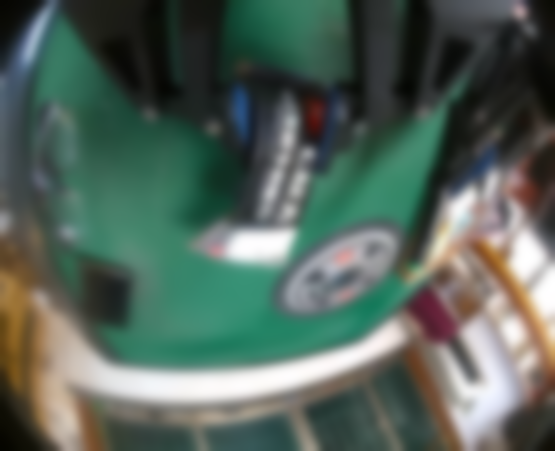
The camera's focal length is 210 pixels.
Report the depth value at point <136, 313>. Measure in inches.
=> Close to 8.8 inches.
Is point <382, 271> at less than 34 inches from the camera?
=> Yep
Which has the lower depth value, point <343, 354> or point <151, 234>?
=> Point <151, 234> is the nearer one.
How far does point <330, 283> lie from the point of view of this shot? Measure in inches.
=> It's roughly 12.3 inches from the lens.
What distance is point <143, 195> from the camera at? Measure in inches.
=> Approximately 5.4 inches.
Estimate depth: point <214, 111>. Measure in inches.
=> It's about 2.8 inches away.
